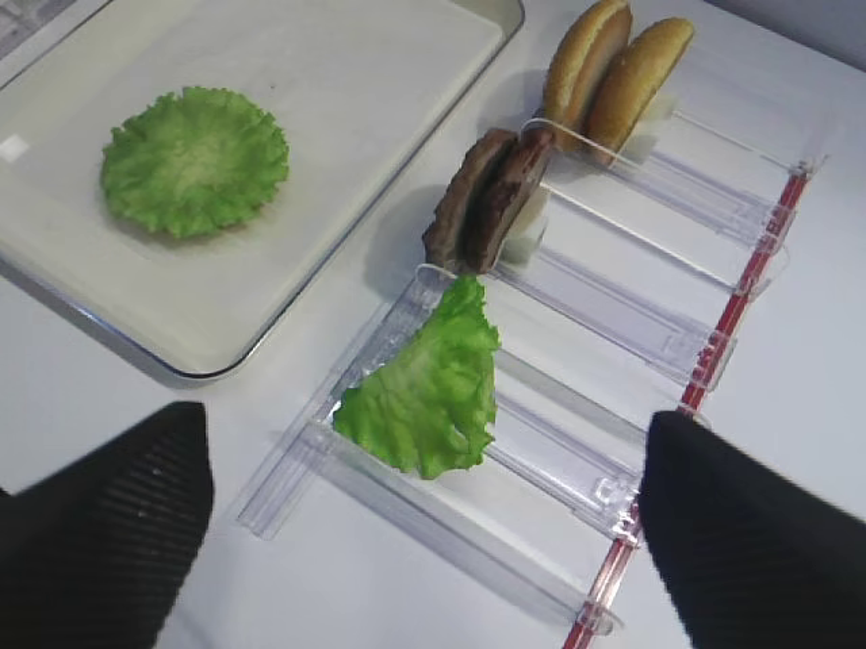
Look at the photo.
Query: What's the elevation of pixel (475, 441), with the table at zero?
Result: 61 millimetres
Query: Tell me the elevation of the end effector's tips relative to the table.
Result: 244 millimetres
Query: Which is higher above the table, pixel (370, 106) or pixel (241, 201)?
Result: pixel (241, 201)
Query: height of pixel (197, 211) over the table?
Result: 21 millimetres
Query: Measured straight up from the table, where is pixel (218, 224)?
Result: 21 millimetres
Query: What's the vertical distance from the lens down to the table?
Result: 365 millimetres
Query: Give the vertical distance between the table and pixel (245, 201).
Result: 23 millimetres
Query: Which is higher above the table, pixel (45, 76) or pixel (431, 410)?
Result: pixel (431, 410)
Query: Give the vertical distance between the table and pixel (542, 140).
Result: 90 millimetres
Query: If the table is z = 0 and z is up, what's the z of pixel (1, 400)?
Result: 0 millimetres
